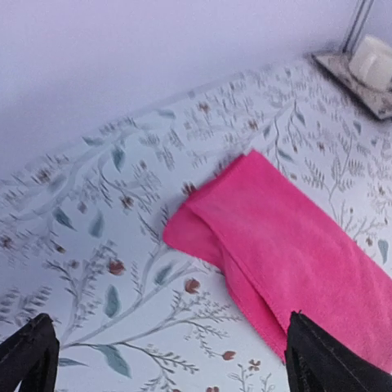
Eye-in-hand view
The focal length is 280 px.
Tell me how far into the scene the white cup at [374, 60] sits, measured from the camera. -> 436mm
Is it the case that the point at [127, 270] is closer to the camera than the point at [171, 197]? -> Yes
Please verify whether the lens is less than 880mm from the point at [206, 85]. -> Yes
From where this photo was taken, how far away is the point at [246, 168]? -> 314mm
Tell me the distance between the camera and the point at [85, 14]. -> 216mm
Say the depth of the point at [81, 68]. -> 261mm
If I'm looking through this camera, how far away is the point at [130, 266]? -> 256mm
